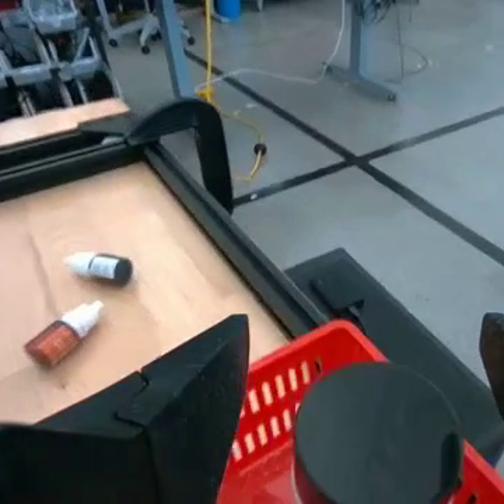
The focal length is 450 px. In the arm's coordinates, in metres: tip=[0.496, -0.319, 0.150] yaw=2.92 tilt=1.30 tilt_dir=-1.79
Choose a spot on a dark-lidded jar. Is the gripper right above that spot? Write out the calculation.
Dark-lidded jar: pixel (377, 422)
Going straight down, the gripper lands at: (359, 399)
Error right in the picture ≈ 0.004 m
Error up in the picture ≈ -0.007 m
Picture right, in the arm's axes = (cos(yaw), sin(yaw)) = (cos(2.92), sin(2.92)) = (-0.976, 0.220)
Picture up, in the arm's axes = (-sin(yaw), cos(yaw)) = (-0.220, -0.976)
Move = error right * picture right + error up * picture up = 0.004 * (-0.976, 0.220) + (-0.007) * (-0.220, -0.976) = (-0.002, 0.008) m
Goal = tip + move = (0.496, -0.319) + (-0.002, 0.008) = (0.494, -0.311) m
Length of the move = sqrt((-0.002)^2 + 0.008^2) = 0.008 m
Lined up (within 0.02 m)? 0.008 < 0.02, so yes
